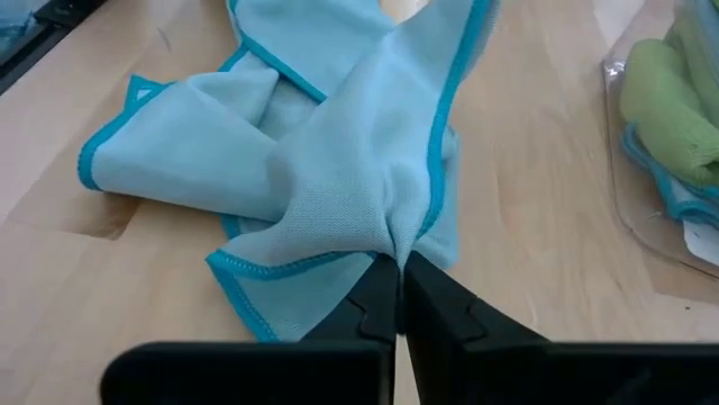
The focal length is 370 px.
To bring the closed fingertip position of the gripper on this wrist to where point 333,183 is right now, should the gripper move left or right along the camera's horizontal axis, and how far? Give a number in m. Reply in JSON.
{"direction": "left", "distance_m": 0.020}

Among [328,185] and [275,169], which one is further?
[275,169]

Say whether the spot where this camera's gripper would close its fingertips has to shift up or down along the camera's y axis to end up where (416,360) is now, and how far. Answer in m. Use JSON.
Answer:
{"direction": "down", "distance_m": 0.018}

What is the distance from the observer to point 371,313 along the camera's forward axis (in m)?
0.068

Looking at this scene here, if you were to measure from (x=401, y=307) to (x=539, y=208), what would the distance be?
16.7 cm

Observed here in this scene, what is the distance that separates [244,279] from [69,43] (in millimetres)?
191

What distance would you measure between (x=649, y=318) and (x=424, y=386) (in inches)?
7.21

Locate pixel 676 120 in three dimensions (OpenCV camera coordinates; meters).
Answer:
(0.206, -0.054, 0.235)

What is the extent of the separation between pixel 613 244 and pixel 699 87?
0.136 meters

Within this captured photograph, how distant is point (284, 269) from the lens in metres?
0.141

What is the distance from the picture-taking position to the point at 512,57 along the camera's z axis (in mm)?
313

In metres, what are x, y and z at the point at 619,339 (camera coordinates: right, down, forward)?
(0.132, 0.069, 0.183)

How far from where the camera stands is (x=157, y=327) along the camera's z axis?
143 mm

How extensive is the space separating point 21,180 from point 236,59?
0.129 metres

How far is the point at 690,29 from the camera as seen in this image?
272 millimetres

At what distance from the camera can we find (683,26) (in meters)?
0.281

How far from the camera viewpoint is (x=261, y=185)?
0.524ft

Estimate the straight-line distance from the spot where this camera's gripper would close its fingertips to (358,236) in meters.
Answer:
0.014

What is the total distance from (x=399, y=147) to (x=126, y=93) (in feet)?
0.501

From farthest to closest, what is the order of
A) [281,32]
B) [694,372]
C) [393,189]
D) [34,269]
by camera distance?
[281,32] → [34,269] → [393,189] → [694,372]

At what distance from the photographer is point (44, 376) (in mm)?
128

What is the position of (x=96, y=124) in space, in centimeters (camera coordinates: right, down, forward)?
(-13.9, -4.2, 19.0)

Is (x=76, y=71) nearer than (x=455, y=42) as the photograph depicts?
No

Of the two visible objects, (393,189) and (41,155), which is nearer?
(393,189)

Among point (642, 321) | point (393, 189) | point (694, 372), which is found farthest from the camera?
point (642, 321)

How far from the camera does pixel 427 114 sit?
0.495 ft

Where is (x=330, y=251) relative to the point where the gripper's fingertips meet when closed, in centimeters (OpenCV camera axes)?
(-2.1, -0.3, 1.3)
